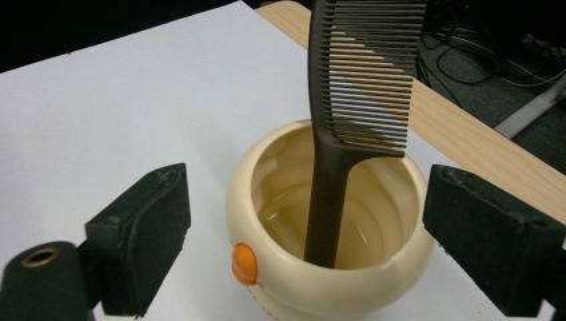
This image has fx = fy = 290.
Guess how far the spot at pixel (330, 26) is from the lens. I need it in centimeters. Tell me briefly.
From the viewpoint of this photo, the spot at pixel (330, 26) is 9.8 cm away.
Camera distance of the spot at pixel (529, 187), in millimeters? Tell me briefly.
The camera is separated from the spot at pixel (529, 187) by 275 mm.
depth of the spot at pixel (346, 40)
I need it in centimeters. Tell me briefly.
The range from the camera to the spot at pixel (346, 40) is 9.9 cm.
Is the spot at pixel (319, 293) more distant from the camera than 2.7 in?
Yes
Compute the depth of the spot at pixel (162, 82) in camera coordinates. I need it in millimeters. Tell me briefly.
The spot at pixel (162, 82) lies at roughly 326 mm from the camera.
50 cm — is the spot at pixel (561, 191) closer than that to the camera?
Yes
